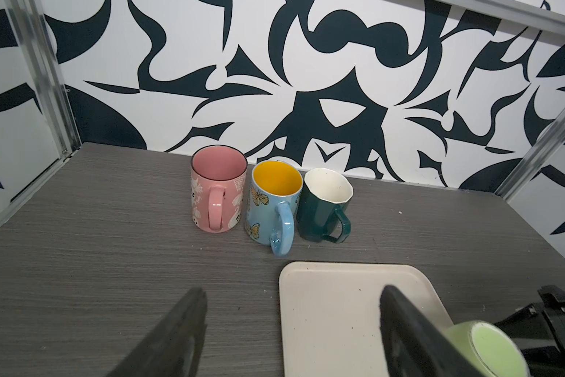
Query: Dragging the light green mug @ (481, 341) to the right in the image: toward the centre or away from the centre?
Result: Away from the centre.
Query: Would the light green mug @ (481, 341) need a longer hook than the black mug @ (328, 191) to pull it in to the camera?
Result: No.
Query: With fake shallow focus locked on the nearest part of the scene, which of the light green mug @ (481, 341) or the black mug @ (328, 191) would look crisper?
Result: The light green mug.
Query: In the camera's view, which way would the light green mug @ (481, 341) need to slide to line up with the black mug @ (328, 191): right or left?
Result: Left.
